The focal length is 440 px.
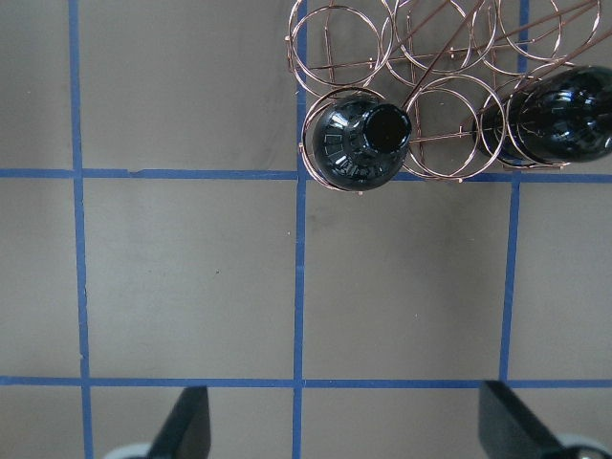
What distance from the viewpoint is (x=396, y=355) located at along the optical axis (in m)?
0.51

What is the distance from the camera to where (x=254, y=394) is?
51.3cm

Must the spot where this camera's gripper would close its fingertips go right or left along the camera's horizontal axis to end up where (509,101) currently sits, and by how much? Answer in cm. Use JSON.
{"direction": "right", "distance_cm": 15.7}

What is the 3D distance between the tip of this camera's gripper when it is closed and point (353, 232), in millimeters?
340

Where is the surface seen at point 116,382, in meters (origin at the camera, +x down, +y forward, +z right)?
(0.180, 0.510, -0.226)

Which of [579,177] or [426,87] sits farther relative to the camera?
[579,177]

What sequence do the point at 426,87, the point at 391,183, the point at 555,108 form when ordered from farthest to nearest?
the point at 391,183 > the point at 426,87 > the point at 555,108

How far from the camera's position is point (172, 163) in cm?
48.3

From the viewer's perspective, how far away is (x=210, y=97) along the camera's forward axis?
0.48 m

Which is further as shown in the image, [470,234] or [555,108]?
[470,234]

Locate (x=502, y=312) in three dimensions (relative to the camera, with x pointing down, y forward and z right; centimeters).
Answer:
(9.8, 50.5, 21.8)

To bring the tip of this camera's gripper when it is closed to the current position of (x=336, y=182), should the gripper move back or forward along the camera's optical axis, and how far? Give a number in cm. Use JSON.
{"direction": "forward", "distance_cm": 18.3}

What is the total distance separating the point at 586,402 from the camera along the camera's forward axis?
0.52 metres

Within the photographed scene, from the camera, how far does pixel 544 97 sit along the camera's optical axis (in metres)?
0.34

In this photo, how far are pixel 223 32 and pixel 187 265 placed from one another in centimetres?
25.6

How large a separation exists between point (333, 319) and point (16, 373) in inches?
14.62

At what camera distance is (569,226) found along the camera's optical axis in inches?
19.48

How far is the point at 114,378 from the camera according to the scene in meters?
0.51

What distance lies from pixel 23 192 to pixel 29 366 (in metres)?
0.20

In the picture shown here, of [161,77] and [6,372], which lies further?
[6,372]

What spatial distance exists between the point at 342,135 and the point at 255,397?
0.34 m

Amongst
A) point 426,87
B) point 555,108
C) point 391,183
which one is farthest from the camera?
point 391,183

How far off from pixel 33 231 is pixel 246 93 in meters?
0.28

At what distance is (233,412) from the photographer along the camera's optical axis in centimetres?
51.5

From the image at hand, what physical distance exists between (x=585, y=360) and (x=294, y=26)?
50.4 centimetres

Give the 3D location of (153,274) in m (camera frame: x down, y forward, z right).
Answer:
(0.054, 0.496, -0.178)

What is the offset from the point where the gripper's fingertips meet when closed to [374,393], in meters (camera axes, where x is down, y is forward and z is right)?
(0.134, 0.355, 0.062)
